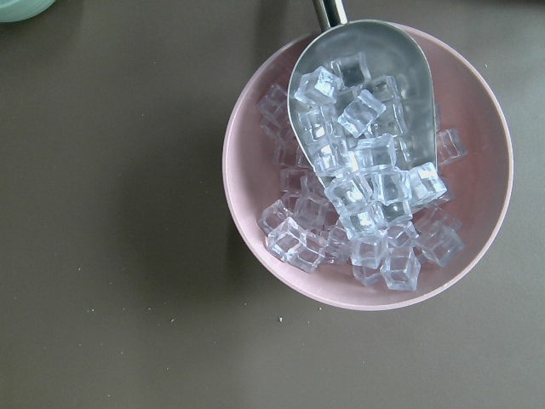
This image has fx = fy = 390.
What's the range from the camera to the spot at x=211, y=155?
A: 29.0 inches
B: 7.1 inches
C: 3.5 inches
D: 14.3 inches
D: 14.3 inches
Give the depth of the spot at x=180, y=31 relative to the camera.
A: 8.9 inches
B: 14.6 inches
B: 14.6 inches
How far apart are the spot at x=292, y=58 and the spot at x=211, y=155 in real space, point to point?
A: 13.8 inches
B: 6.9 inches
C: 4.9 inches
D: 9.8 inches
C: 4.9 inches
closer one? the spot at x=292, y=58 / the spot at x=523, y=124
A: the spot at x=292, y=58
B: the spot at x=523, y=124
A: the spot at x=292, y=58
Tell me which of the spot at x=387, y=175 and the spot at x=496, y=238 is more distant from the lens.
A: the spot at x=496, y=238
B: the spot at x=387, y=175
A: the spot at x=496, y=238
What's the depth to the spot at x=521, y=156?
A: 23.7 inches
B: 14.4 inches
B: 14.4 inches
